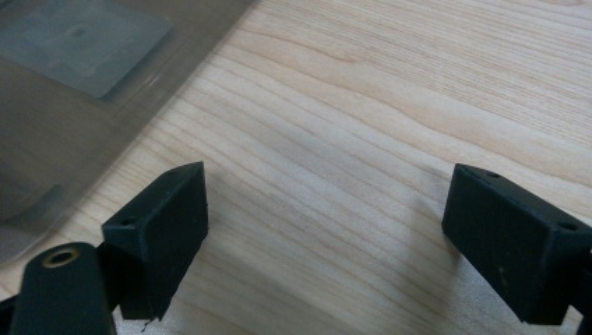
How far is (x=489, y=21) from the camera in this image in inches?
5.88

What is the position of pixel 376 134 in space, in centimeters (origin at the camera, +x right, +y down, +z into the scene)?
(3.1, -1.3, 11.8)

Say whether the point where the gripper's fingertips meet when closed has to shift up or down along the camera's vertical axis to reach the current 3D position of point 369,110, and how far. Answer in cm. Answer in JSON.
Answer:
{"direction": "up", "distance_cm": 2.9}

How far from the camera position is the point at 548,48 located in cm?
14.0

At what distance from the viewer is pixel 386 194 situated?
10.7 centimetres

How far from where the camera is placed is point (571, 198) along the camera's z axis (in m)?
0.105

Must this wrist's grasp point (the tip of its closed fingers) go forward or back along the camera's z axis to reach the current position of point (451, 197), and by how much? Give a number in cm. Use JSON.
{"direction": "back", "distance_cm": 2.7}

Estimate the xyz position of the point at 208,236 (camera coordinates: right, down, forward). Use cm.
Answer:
(-2.9, 2.3, 10.0)

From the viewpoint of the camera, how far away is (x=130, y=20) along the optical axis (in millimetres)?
150

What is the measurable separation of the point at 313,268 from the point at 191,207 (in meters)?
0.042

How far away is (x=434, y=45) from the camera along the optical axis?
14.1 centimetres

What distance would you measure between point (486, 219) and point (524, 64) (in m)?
0.102

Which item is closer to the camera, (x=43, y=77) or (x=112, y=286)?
(x=112, y=286)

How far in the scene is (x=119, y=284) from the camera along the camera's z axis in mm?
62

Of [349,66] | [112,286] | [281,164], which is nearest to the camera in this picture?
[112,286]

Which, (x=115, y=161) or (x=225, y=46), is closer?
(x=115, y=161)

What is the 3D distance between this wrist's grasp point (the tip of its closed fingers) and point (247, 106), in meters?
0.044

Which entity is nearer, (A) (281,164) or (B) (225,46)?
(A) (281,164)

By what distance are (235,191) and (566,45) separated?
6.49 inches

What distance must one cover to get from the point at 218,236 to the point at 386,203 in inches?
2.28

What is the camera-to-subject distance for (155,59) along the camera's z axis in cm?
13.7

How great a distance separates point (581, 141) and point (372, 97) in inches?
3.20

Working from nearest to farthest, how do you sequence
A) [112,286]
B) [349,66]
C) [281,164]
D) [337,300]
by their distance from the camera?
1. [112,286]
2. [337,300]
3. [281,164]
4. [349,66]

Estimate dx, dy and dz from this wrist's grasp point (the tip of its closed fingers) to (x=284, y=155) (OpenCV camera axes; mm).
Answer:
(-13, -11, 2)

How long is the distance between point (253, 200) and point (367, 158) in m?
0.045

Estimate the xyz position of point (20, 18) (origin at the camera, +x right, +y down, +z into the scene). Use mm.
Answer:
(-137, -74, 150)

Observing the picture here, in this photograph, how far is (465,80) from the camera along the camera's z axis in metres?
0.131
